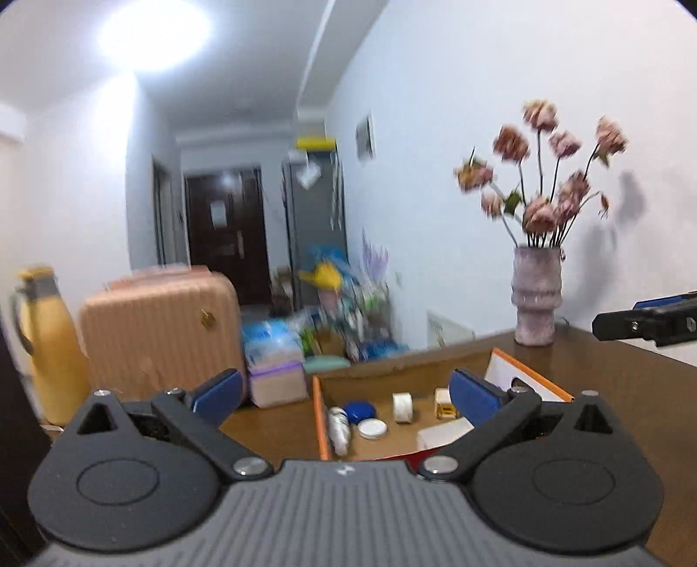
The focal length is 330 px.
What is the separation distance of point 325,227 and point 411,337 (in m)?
1.575

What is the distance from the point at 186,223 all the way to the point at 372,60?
353.4 cm

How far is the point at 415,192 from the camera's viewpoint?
5.513 ft

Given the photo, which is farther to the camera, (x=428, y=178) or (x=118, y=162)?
(x=118, y=162)

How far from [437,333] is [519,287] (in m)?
0.954

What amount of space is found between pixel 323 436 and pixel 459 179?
0.461 m

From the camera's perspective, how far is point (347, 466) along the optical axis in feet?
0.194

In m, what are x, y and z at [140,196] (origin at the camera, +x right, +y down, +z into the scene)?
(-1.948, -0.881, 2.511)

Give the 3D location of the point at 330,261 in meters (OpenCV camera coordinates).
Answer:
(-0.147, -0.246, 2.756)

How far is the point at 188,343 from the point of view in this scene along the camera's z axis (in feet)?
1.595

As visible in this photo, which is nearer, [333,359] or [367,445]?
[367,445]

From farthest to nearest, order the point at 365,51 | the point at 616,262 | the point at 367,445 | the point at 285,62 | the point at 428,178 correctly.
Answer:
the point at 285,62 > the point at 365,51 > the point at 428,178 > the point at 616,262 > the point at 367,445

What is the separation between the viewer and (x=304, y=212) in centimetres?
303.3

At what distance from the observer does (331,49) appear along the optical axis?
2.119m

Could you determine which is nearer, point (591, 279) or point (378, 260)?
point (591, 279)

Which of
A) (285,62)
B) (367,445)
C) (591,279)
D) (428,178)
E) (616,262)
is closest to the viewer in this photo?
(367,445)

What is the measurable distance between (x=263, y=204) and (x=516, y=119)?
416.3 centimetres

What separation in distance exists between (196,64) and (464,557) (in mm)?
3276

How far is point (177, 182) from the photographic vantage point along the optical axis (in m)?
3.893

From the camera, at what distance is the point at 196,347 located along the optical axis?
0.491 m

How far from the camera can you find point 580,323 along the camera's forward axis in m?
0.758

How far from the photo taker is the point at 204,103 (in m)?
3.034

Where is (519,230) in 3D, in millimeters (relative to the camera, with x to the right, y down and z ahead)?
(586, -204, 988)
